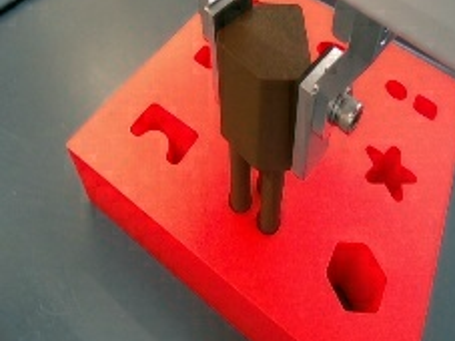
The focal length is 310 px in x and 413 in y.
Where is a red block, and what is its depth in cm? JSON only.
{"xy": [149, 175], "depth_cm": 19.6}
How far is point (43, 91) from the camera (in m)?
0.282
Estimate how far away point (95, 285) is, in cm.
21.2
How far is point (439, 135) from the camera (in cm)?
23.8
